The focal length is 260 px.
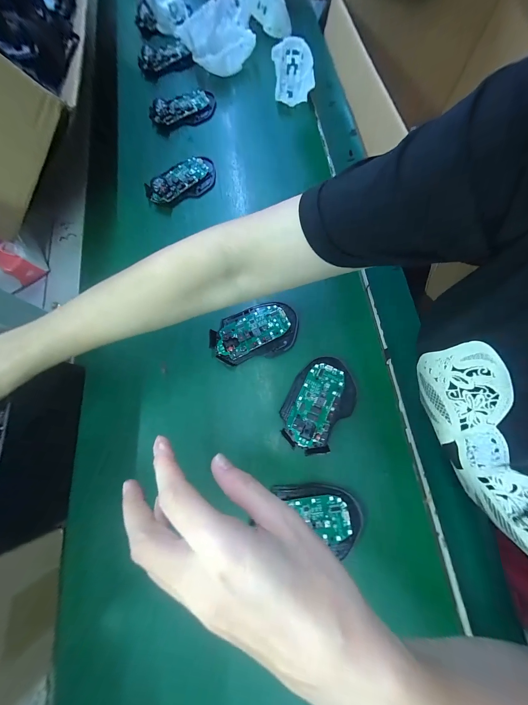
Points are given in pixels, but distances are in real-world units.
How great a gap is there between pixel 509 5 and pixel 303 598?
0.897 meters

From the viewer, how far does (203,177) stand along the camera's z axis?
0.404 m

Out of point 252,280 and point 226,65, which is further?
point 226,65

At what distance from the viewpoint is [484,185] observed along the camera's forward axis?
136 mm

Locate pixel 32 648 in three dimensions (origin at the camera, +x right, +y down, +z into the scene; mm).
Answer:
(-205, 261, 227)

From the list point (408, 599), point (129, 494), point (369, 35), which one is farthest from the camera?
point (369, 35)

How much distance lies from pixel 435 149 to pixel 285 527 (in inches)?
8.69

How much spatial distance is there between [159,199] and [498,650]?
59.2 centimetres

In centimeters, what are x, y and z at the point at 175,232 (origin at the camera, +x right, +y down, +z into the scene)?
(-14.4, -19.5, 41.9)

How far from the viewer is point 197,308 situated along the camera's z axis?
0.737ft

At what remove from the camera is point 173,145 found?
17.35 inches

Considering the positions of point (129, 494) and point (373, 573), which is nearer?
point (129, 494)

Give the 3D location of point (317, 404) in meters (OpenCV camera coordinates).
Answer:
(0.063, 0.061, 0.303)

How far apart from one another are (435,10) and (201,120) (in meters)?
0.546

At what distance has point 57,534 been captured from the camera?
274 mm

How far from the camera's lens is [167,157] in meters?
0.437

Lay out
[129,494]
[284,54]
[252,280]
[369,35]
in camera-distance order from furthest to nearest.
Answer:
[369,35] → [284,54] → [252,280] → [129,494]

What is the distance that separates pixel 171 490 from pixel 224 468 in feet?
0.123

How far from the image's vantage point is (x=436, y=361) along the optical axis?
0.221 metres

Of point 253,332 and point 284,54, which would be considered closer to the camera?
point 253,332

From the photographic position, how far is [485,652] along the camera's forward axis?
176mm

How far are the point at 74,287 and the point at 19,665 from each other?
391mm

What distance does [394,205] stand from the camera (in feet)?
0.503
